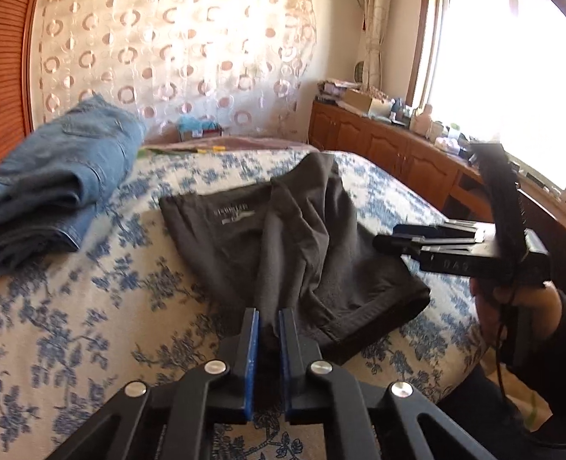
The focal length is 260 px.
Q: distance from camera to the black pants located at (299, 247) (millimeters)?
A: 224 millimeters
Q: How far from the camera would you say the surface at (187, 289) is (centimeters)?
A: 20 centimeters
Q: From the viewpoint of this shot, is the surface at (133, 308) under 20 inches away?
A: Yes
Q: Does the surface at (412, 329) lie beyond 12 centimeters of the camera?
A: Yes
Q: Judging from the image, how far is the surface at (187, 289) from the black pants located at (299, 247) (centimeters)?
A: 10 centimeters
